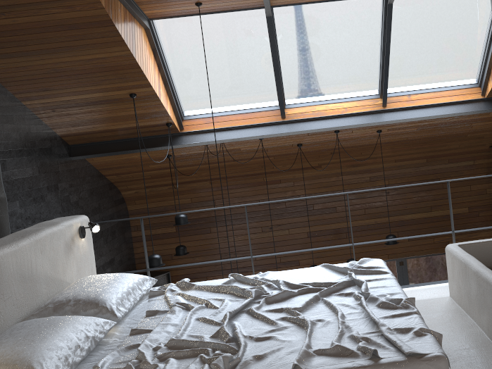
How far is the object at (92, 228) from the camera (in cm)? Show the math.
Endpoints: (78, 233), (99, 225)
Physical size ≈ 15.0 cm
Size in pixels = √((99 - 78)² + (233 - 225)²) = 22 px
Focal length ≈ 620 px
Depth = focal length × physical size / size in pixels = 620 × 15.0 / 22 = 422.7 cm
